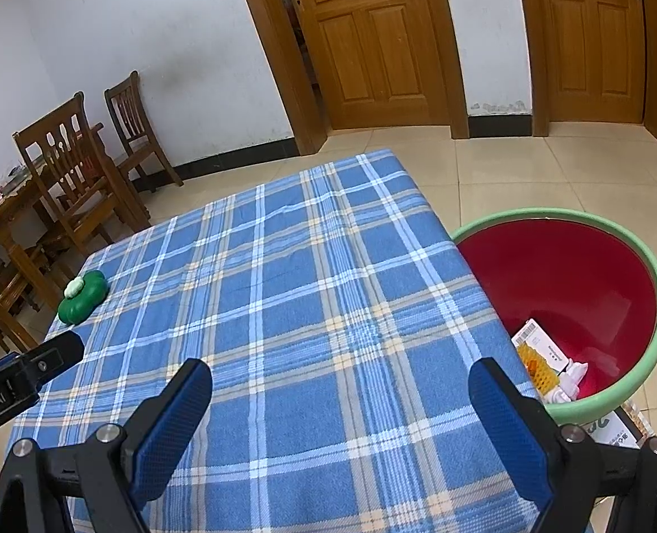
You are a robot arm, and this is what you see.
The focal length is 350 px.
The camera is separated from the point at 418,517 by one hundred forty-five millimetres.
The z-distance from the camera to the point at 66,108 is one thousand forty-five millimetres.
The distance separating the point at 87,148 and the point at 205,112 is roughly eight hundred seventy-five millimetres.
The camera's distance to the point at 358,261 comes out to three hundred fifteen millimetres.
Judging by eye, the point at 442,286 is two hundred sixty-three millimetres from the camera.
